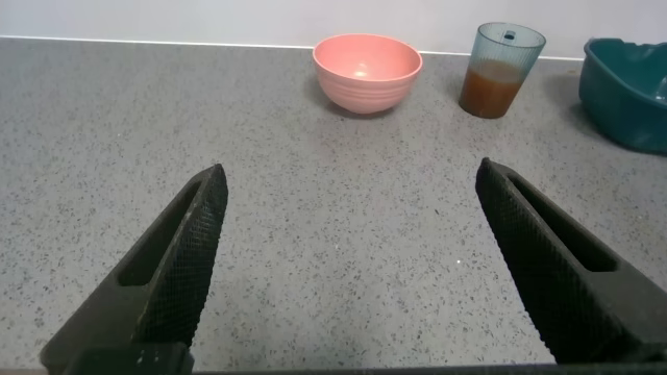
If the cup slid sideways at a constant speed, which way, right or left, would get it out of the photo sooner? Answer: Right.
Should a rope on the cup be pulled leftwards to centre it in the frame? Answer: Yes.
